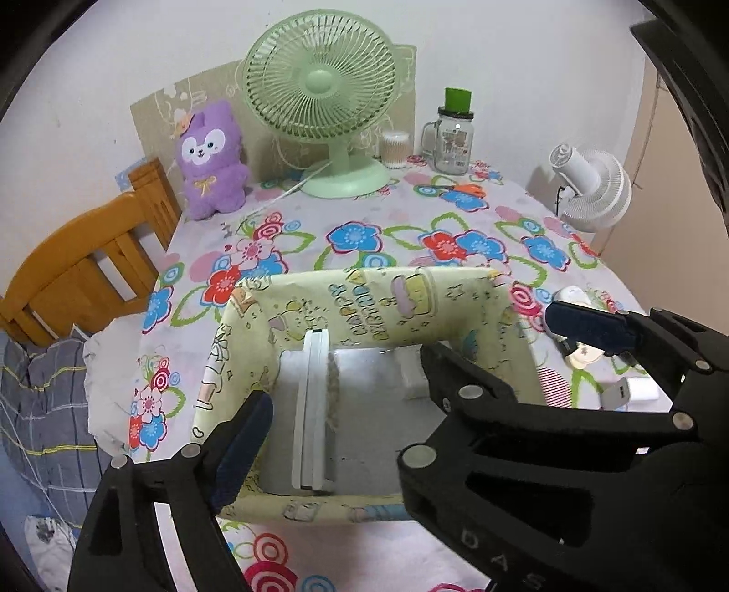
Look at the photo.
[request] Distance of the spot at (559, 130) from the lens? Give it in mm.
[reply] 579 millimetres
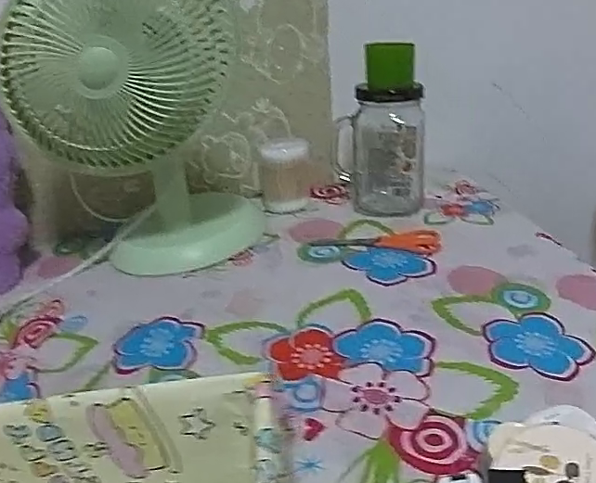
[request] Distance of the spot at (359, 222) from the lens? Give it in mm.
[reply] 607 millimetres
